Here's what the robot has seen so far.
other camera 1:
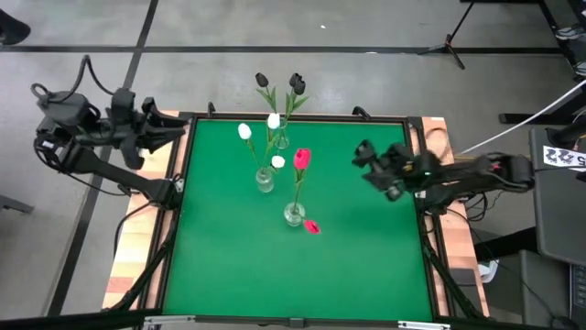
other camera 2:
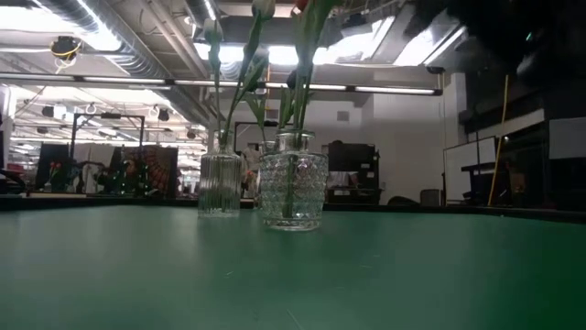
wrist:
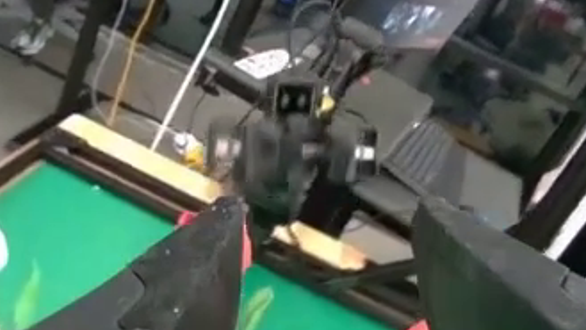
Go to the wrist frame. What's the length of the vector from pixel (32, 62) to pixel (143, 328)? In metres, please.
roughly 3.157m
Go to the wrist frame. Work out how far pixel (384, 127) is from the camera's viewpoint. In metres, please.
About 1.346m from the camera.
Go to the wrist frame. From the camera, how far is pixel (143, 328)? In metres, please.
0.064m.
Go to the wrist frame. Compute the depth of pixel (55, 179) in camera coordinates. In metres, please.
Close to 0.885m.
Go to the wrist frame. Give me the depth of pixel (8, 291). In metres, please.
Roughly 0.685m from the viewpoint.
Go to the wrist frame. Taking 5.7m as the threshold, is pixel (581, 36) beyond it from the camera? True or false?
false
